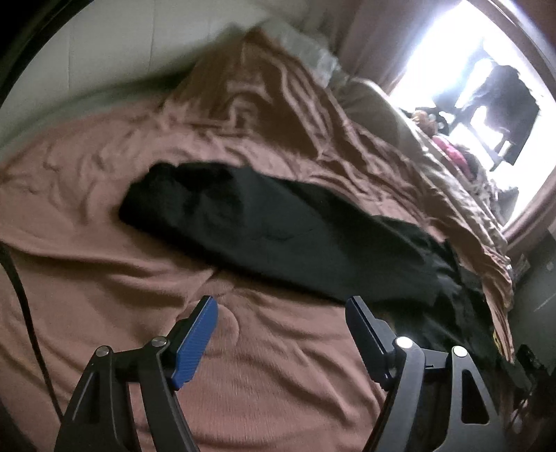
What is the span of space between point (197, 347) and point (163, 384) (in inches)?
1.20

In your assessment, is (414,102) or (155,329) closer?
(155,329)

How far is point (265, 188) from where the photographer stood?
11.03 inches

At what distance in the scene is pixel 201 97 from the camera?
1.220ft

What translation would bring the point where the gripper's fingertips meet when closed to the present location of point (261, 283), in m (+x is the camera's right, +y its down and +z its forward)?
(-0.018, 0.009, 0.081)

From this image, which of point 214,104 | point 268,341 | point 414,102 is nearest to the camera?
point 268,341

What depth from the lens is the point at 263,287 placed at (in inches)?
8.30

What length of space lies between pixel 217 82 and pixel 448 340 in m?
0.700

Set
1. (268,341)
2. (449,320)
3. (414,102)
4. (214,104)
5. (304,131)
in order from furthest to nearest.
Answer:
1. (414,102)
2. (304,131)
3. (214,104)
4. (449,320)
5. (268,341)

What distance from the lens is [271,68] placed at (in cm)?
43.0

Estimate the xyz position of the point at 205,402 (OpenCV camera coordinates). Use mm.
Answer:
(-56, 124, 122)

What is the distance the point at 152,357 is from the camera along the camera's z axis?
5.9cm

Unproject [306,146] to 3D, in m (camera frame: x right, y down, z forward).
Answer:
(0.062, -0.212, 0.448)

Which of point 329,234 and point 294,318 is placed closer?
point 294,318

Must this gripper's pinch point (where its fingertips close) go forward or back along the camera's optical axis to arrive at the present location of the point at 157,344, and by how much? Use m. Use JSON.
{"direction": "back", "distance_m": 0.064}

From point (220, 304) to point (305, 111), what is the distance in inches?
18.99

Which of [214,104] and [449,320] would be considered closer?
[449,320]

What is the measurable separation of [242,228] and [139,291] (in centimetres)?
12.2

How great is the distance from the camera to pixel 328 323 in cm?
21.6

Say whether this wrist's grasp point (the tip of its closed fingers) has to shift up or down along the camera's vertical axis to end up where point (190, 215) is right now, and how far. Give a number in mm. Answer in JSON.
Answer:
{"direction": "up", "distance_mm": 60}

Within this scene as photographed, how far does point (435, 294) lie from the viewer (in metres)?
0.287

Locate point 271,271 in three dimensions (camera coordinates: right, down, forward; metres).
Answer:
(-0.008, 0.031, 0.211)

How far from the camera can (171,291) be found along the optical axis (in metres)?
0.164

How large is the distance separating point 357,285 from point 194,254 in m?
0.192

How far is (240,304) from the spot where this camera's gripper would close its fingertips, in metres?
0.074

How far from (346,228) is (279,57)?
547mm

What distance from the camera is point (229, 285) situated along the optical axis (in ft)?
0.645
